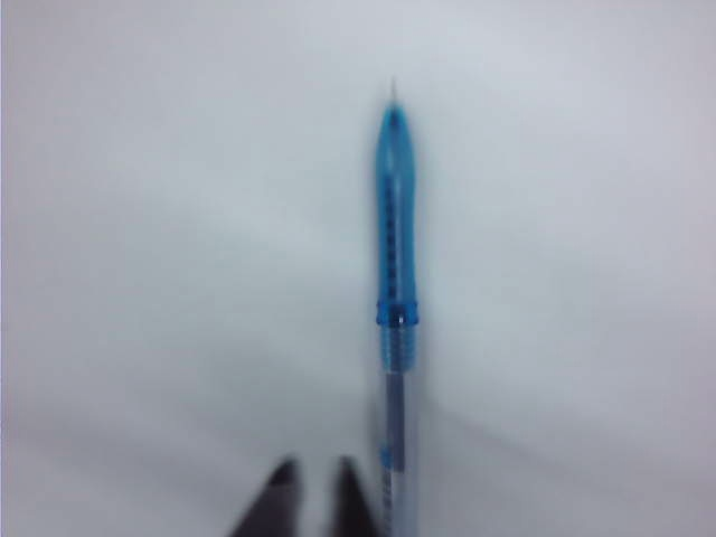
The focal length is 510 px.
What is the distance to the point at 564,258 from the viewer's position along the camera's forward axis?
130 mm

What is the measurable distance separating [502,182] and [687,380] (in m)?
0.072

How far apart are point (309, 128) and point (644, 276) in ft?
0.304

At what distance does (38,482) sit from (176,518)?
0.043m

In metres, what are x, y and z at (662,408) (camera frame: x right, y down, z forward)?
(0.080, 0.038, 0.137)

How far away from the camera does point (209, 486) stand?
14.9 centimetres

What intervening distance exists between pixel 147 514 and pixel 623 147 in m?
0.166

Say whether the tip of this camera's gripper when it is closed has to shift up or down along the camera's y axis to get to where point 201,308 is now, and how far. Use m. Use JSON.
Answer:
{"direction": "up", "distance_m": 0.026}

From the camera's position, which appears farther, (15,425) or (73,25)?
(15,425)

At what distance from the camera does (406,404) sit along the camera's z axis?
0.138m

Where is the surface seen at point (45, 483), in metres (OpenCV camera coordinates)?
(-0.096, 0.065, 0.153)

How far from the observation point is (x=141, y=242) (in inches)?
5.38

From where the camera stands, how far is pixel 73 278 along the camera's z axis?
0.140 m

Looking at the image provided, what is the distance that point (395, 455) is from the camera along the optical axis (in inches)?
5.54

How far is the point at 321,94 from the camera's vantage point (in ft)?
0.409

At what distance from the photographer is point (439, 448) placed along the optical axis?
0.143 m

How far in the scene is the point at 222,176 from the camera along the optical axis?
0.131 m

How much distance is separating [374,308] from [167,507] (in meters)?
0.087

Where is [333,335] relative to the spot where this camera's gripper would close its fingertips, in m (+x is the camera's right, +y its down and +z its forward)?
(0.001, -0.019, 0.043)

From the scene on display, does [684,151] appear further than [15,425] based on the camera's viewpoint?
No

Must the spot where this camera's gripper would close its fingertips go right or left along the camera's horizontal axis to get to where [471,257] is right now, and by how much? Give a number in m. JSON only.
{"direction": "right", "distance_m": 0.037}

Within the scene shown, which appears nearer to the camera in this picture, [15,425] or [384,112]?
[384,112]

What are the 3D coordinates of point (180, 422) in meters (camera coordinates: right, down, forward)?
(-0.053, 0.045, 0.146)

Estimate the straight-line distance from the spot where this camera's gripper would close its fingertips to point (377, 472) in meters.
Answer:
0.056

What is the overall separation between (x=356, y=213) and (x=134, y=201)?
0.058m
